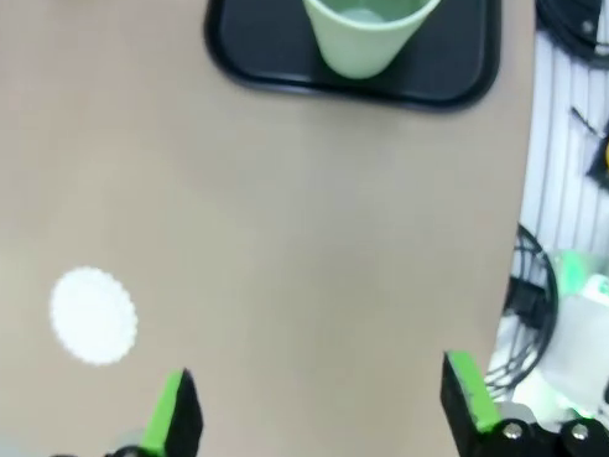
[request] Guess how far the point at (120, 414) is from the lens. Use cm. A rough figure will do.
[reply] Approx. 42 centimeters
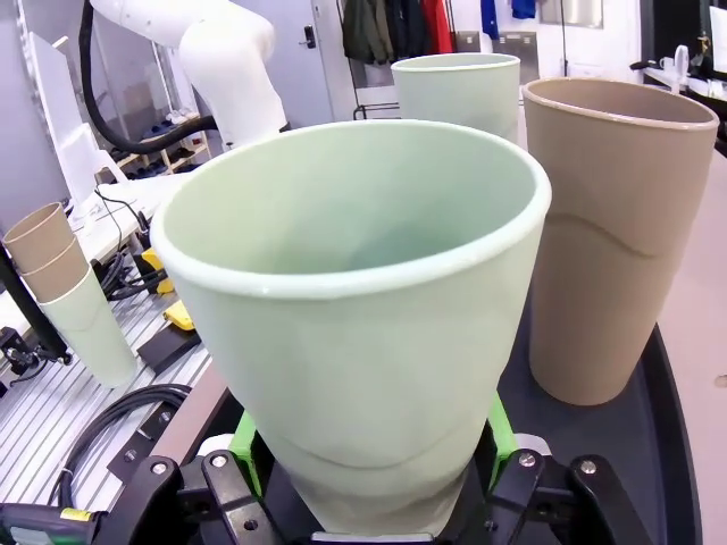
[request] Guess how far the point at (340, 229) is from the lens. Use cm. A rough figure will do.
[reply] Approx. 12 centimeters
